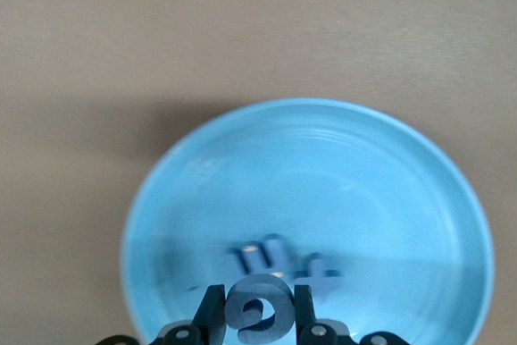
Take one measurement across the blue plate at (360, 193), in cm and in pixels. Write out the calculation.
True span ≈ 18.4 cm
Edge pixels: (130, 210), (491, 244)
Span in pixels = √((491 − 130)² + (244 − 210)²) = 363 px
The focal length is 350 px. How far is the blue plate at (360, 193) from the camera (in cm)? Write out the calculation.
Depth = focal length × true span / span in pixels = 350 × 18.4 / 363 = 17.7 cm
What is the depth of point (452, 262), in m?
0.191
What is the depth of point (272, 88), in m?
0.186
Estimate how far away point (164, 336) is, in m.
0.116
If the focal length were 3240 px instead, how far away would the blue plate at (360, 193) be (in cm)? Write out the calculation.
Depth = focal length × true span / span in pixels = 3240 × 18.4 / 363 = 164.2 cm
